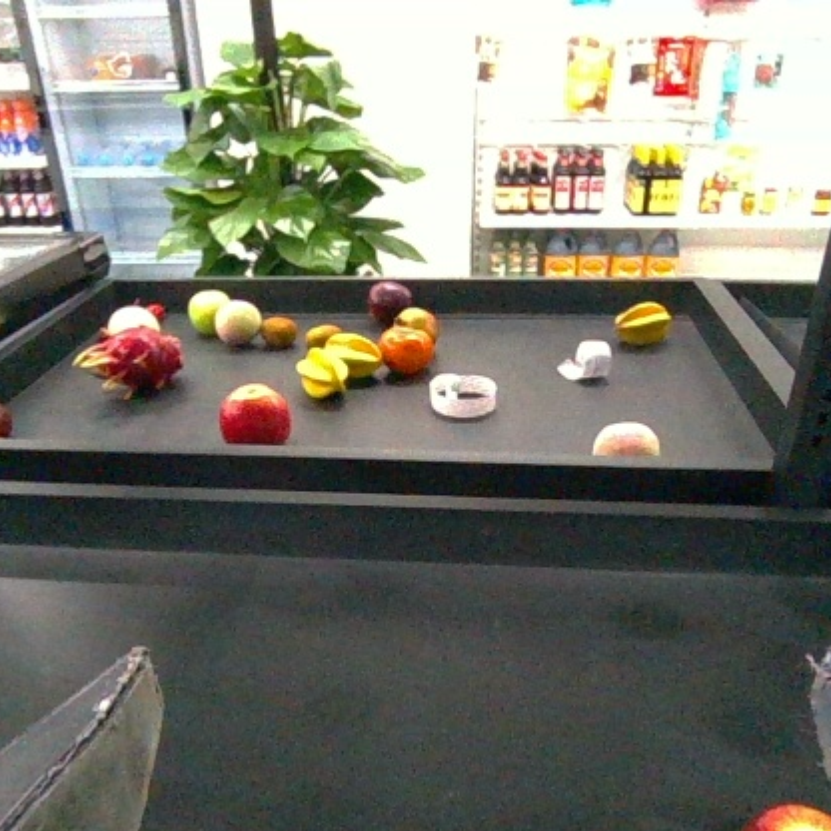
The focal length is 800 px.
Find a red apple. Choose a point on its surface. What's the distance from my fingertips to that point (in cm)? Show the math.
Where the fingertips would meet: at (467, 668), depth ≈ 10.0 cm
Red apple: at (254, 414), depth ≈ 106.3 cm
Forward = object depth − fingertip depth = 106.3 − 10.0 = 96.3 cm
Right of the fingertips ≈ -20.8 cm
Down from the fingertips ≈ -12.2 cm
Straight-line distance = √(forward² + right² + down²) = √(96.3² + (-20.8)² + (-12.2)²) = 99.3 cm
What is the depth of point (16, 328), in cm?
142.2
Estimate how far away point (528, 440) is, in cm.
109.4
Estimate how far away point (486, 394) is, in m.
1.180
